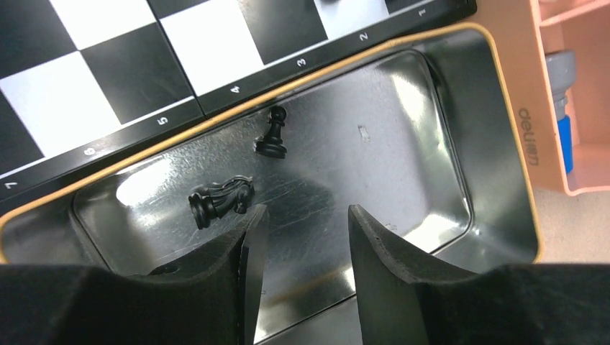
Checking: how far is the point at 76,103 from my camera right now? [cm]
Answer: 12.3 cm or so.
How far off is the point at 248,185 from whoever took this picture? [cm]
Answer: Close to 15.2 cm.
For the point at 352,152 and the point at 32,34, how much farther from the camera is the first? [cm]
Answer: 4.8 cm, approximately.
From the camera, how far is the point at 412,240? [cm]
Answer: Maybe 18.0 cm.
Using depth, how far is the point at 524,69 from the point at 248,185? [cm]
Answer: Roughly 14.1 cm.
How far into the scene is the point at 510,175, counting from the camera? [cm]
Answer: About 14.0 cm from the camera.
